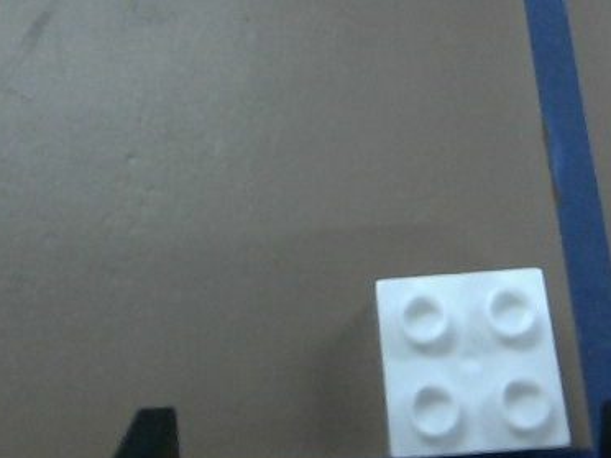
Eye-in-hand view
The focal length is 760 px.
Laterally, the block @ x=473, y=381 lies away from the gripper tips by 1.5 cm right.
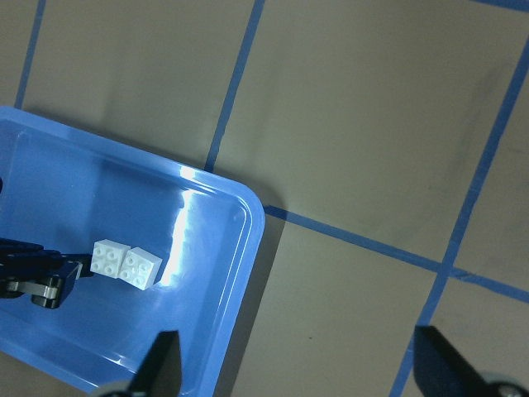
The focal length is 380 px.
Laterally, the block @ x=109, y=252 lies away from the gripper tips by 17.5 cm left.
